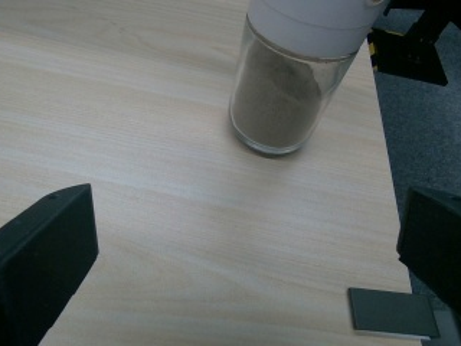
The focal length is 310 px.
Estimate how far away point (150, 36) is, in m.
0.254
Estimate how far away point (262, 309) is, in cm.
14.6
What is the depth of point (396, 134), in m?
0.942
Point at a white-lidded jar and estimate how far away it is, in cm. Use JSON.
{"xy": [303, 33], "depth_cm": 13.0}
